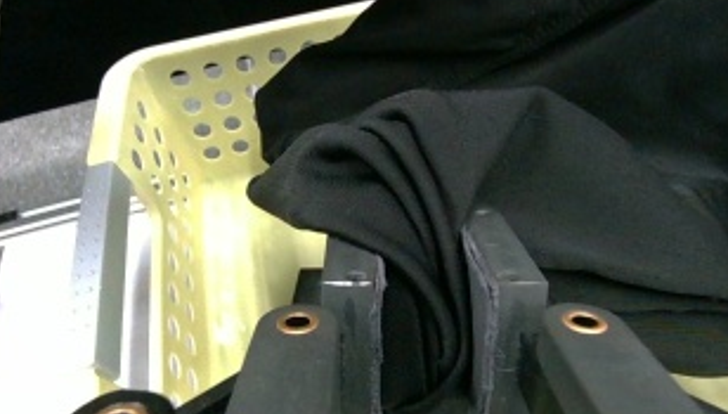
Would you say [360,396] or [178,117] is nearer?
[360,396]

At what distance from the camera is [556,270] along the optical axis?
0.12 metres

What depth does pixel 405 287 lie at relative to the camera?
0.09 meters

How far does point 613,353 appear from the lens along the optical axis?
0.06m

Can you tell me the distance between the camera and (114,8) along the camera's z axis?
108.7 centimetres

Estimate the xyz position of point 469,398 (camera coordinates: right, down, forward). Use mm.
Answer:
(18, 33, 89)

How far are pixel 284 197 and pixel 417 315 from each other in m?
0.03

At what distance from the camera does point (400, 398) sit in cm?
9.0

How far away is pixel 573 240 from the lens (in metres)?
0.12

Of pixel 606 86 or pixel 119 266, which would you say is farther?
pixel 119 266

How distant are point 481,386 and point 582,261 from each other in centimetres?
4.5

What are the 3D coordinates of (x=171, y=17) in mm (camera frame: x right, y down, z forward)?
(-411, -404, 1096)

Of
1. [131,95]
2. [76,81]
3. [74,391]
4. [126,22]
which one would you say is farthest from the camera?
[76,81]

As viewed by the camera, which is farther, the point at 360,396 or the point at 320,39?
the point at 320,39

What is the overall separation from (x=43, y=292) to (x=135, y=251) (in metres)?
0.05

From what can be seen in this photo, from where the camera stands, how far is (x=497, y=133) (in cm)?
10.7

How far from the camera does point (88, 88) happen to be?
1233mm

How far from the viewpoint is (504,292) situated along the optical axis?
0.247 ft

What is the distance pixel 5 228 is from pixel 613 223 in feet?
4.45

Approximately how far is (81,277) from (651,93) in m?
0.17

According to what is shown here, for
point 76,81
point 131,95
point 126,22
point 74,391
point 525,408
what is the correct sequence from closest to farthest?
point 525,408 → point 74,391 → point 131,95 → point 126,22 → point 76,81

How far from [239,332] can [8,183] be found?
1.32 metres

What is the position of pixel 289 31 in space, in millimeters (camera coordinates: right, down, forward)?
(-33, -78, 229)
